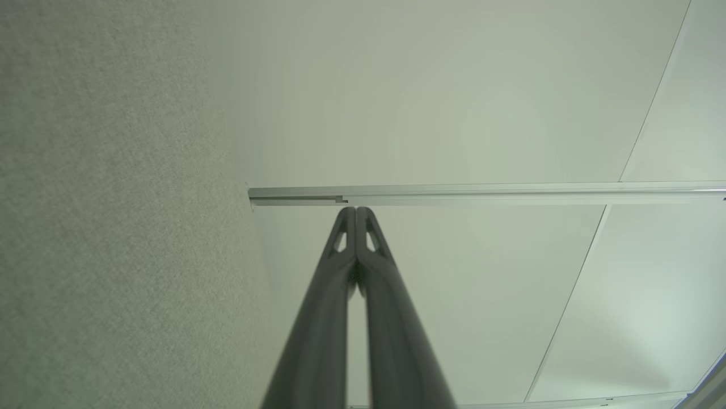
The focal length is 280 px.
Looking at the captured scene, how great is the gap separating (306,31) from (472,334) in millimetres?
1074

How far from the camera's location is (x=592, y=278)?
0.88 metres

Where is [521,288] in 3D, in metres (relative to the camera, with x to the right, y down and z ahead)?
(0.514, 0.311, 0.908)

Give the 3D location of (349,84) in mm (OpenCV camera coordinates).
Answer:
(-36, -246, 626)

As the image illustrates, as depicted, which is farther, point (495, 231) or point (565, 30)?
point (495, 231)

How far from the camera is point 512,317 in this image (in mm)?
962

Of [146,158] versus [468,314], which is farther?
[468,314]

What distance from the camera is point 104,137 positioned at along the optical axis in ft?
0.56

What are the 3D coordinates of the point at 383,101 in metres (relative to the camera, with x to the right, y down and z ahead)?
(0.042, -0.214, 0.644)

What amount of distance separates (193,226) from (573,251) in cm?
100.7

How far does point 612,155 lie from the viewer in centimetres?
70.9

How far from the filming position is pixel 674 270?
0.87 m

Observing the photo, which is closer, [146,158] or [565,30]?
[146,158]

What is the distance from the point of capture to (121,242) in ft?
0.59

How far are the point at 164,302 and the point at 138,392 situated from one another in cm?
6.3

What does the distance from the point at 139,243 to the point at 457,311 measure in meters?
0.96

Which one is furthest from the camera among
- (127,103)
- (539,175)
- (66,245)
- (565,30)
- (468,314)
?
(468,314)

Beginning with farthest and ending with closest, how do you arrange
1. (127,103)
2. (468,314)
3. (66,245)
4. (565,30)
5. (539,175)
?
(468,314), (539,175), (565,30), (127,103), (66,245)

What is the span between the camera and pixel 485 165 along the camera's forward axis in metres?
0.72

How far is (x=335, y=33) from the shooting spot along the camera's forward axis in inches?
22.87

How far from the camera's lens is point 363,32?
581mm

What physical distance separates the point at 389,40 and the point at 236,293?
556 millimetres

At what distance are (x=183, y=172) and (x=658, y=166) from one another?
1070 millimetres
